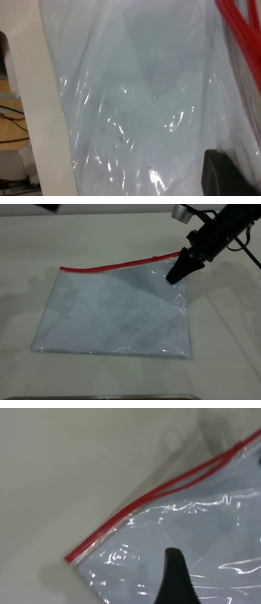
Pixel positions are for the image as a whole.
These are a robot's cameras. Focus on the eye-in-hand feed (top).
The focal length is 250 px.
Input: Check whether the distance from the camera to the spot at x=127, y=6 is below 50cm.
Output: Yes
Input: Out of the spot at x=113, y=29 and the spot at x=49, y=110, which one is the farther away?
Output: That would be the spot at x=49, y=110.
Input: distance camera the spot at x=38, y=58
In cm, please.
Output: Somewhere near 32.8cm.
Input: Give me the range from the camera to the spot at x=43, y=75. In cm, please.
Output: Looks like 31.7cm.
